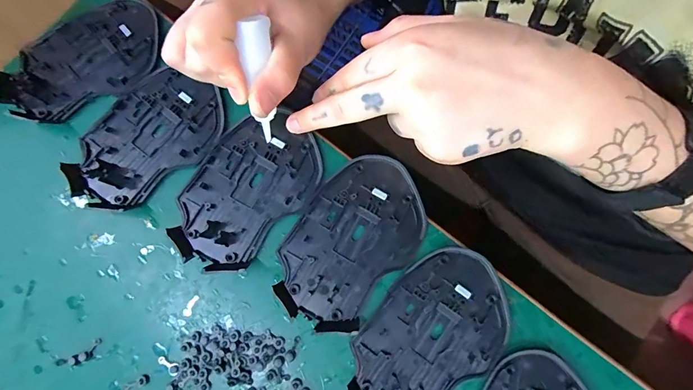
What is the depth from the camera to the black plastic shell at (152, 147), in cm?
24.3
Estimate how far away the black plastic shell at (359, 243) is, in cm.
22.8
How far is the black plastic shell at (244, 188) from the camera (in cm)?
23.7
